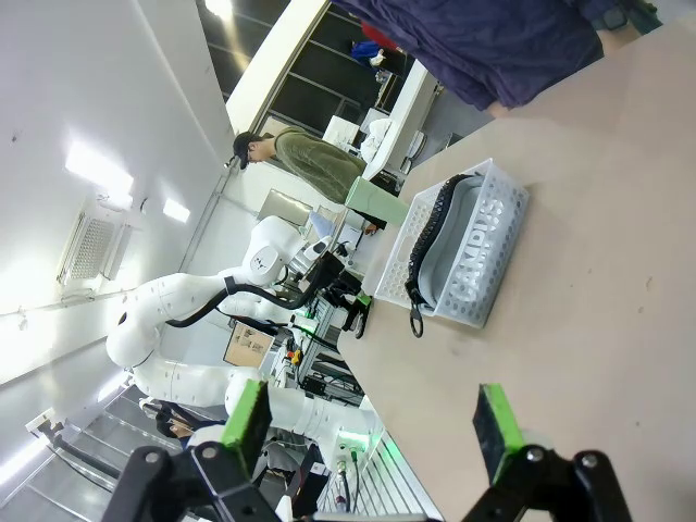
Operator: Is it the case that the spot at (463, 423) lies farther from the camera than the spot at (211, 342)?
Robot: No
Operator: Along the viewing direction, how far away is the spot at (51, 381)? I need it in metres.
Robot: 2.38
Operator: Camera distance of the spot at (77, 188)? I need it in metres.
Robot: 2.04
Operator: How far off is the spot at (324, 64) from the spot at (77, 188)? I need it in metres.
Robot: 4.42
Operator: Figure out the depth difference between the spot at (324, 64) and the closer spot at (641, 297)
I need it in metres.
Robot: 5.14
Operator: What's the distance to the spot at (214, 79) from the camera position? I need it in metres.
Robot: 3.38
